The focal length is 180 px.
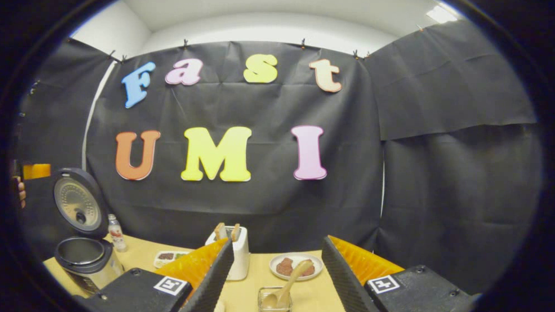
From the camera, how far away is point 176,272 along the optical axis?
2.78 inches

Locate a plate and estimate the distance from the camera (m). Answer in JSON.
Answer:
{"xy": [296, 277], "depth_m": 0.325}

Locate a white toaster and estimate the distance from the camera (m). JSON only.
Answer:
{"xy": [239, 251], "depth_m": 0.471}

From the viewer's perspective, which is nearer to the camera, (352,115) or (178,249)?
(178,249)

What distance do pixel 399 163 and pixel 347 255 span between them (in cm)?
95.7

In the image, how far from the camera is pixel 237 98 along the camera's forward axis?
3.083ft

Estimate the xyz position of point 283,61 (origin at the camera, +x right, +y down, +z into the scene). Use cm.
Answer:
(4.4, -72.1, 103.1)

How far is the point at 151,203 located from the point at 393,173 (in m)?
1.34

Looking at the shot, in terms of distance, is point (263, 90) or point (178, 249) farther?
point (263, 90)

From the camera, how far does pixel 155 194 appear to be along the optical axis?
2.453 ft

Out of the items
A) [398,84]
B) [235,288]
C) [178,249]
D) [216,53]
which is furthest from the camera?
[216,53]

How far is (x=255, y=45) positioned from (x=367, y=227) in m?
1.53

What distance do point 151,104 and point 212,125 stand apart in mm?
440

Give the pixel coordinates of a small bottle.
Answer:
(116,234)

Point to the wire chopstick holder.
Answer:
(275,306)

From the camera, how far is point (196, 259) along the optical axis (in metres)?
0.09

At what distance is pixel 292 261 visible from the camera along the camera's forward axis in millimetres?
601

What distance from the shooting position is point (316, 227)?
2.770 ft

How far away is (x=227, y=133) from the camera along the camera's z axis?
90.1cm

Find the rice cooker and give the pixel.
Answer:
(86, 259)

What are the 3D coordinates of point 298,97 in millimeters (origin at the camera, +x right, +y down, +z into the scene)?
(123, -391, 978)

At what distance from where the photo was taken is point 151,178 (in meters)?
0.76
